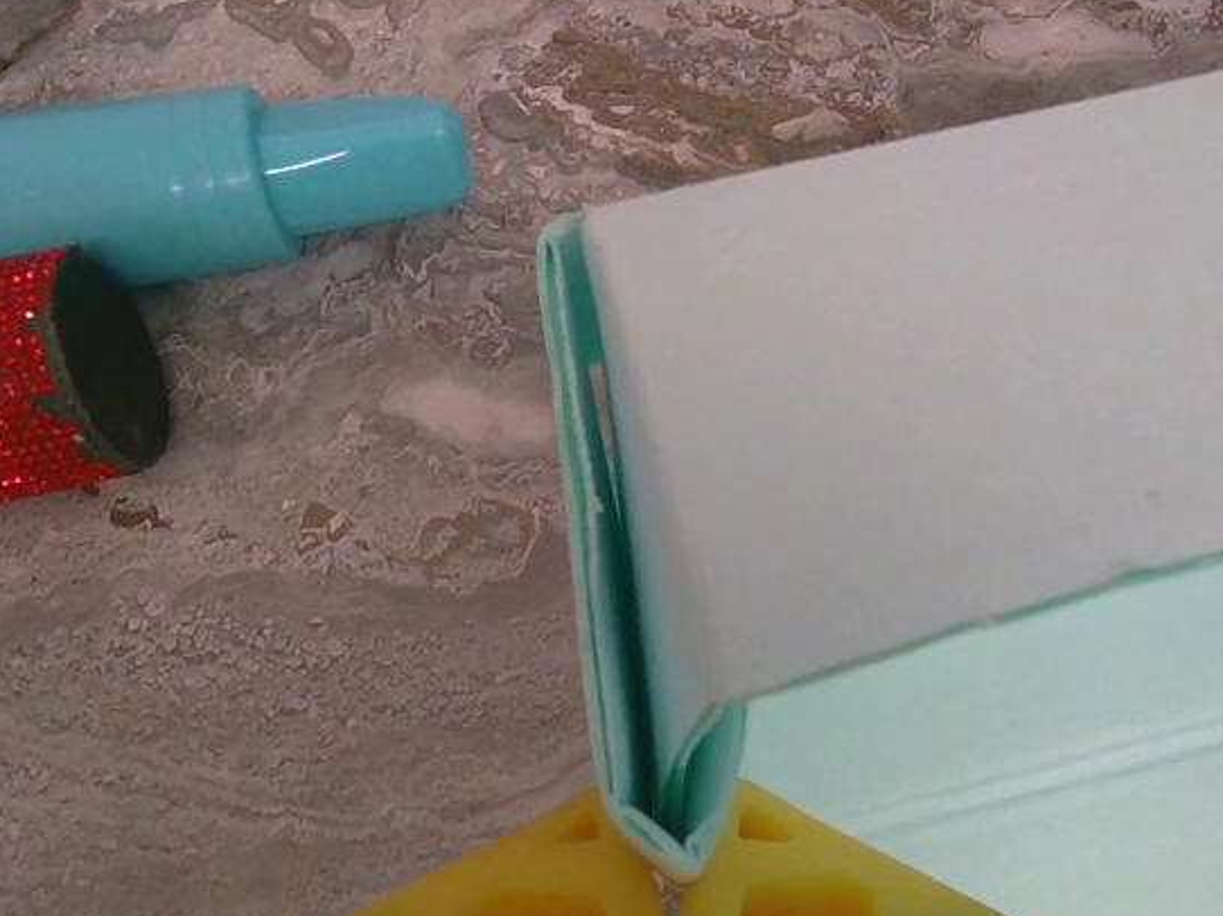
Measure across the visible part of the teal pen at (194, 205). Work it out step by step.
Real span: about 3.2 cm
Edges: (182, 92), (202, 276)
Span in the image = sqrt((202 - 182)^2 + (276 - 92)^2) = 185 px
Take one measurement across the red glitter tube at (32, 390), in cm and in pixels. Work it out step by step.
Real span: about 3.7 cm
Edges: (9, 261), (50, 489)
Span in the image = sqrt((50 - 9)^2 + (489 - 261)^2) = 232 px
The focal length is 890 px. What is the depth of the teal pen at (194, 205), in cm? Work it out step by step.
Distance = focal length * real span / span in the image = 890 * 3.2 / 185 = 15.4 cm
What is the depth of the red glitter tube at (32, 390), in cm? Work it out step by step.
Distance = focal length * real span / span in the image = 890 * 3.7 / 232 = 14.2 cm
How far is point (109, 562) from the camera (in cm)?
16.0
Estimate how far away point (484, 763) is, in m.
0.148
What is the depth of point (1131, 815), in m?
0.146
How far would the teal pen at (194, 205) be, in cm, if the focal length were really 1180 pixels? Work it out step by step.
Distance = focal length * real span / span in the image = 1180 * 3.2 / 185 = 20.4 cm
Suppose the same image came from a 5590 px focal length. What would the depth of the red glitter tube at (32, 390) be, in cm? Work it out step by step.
Distance = focal length * real span / span in the image = 5590 * 3.7 / 232 = 89.2 cm
